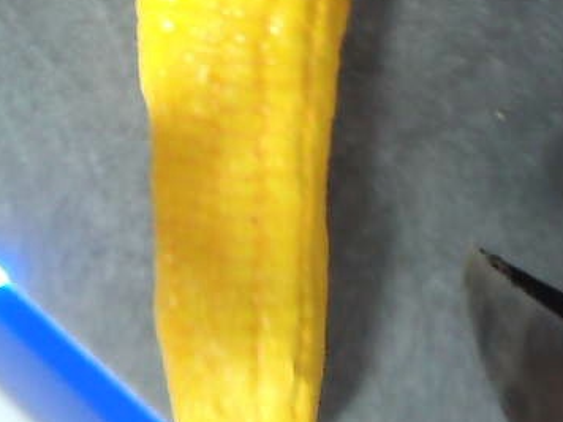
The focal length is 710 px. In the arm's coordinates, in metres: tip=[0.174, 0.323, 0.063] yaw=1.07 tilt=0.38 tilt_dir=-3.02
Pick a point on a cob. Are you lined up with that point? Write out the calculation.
Cob: pixel (242, 162)
Where the gripper would land: (252, 277)
Gap right in the image ~ -0.002 m
Gap up in the image ~ 0.022 m
Image right, in the arm's axes = (cos(yaw), sin(yaw)) = (cos(1.07), sin(1.07)) = (0.480, 0.877)
Image up, in the arm's axes = (-sin(yaw), cos(yaw)) = (-0.877, 0.480)
Move = gap right * image right + gap up * image up = -0.002 * (0.480, 0.877) + 0.022 * (-0.877, 0.480) = (-0.020, 0.009) m
Goal = tip + move = (0.174, 0.323) + (-0.020, 0.009) = (0.154, 0.332) m
Distance to move = sqrt((-0.020)**2 + 0.009**2) = 0.022 m
Lined up (within 0.02 m)? 0.022 >= 0.02, so no
